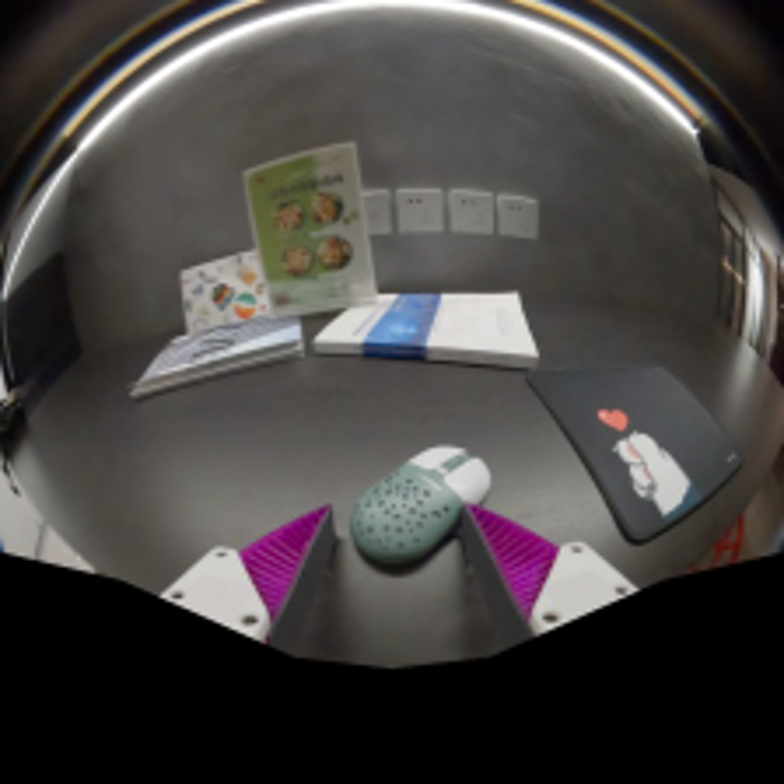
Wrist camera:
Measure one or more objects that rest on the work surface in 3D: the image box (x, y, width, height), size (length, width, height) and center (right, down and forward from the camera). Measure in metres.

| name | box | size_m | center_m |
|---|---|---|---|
| green computer mouse | [350, 448, 140, 116] | [0.093, 0.046, 0.040] | [0.020, 0.073, 0.179] |

